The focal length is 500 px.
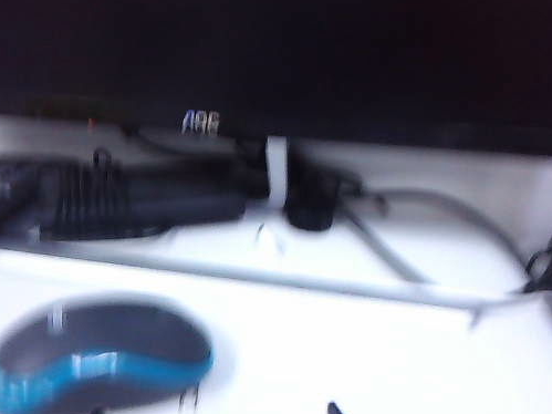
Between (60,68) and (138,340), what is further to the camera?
(60,68)

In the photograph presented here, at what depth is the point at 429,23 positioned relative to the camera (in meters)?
0.276

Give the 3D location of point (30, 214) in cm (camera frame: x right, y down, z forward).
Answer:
(-17.7, 0.5, 36.1)

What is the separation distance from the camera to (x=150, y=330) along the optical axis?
219 millimetres

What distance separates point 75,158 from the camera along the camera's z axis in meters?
0.440

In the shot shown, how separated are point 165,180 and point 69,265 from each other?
0.099 metres

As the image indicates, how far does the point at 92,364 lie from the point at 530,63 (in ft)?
0.873

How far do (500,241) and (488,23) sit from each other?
0.175m

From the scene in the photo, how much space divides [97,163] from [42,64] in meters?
0.100

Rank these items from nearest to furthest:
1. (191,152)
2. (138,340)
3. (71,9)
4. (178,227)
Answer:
(138,340) < (71,9) < (178,227) < (191,152)

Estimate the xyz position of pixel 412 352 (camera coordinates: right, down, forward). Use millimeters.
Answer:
(71, 75, 261)

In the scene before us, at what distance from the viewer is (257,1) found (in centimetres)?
28.3

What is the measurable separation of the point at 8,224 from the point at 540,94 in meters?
0.347

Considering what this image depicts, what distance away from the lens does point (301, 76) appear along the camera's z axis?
0.296 meters

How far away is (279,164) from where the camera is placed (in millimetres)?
369

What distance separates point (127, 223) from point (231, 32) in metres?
0.154

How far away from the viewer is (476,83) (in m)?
0.286

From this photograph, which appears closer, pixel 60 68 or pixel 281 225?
pixel 60 68

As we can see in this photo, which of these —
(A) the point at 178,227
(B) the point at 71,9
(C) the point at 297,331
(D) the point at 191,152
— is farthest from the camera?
(D) the point at 191,152

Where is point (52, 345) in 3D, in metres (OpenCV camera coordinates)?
(-0.090, 0.056, 0.202)

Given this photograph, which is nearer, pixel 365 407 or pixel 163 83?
pixel 365 407

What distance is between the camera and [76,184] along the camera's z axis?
36.8 centimetres

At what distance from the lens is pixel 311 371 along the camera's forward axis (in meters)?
0.244
